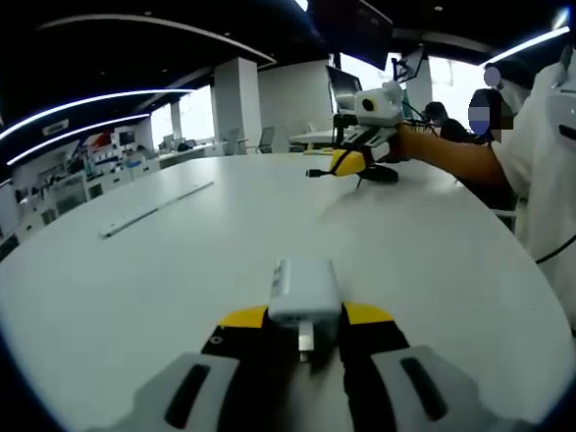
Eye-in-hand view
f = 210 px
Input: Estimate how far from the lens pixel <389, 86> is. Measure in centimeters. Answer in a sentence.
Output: Relative to the camera, pixel <389, 86> sits at a depth of 25.7 cm.
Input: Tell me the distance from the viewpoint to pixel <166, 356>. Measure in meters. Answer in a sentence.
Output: From the viewpoint of this photo, pixel <166, 356> is 0.089 m away.
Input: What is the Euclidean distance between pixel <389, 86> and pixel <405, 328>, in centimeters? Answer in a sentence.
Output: Between pixel <389, 86> and pixel <405, 328>, the distance is 33.3 cm.
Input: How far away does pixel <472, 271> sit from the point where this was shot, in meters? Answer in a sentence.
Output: Relative to the camera, pixel <472, 271> sits at a depth of 0.119 m.
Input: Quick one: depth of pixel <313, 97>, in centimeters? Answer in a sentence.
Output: The z-distance from the camera to pixel <313, 97> is 428.2 cm.
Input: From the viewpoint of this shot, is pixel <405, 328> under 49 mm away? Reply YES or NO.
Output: NO
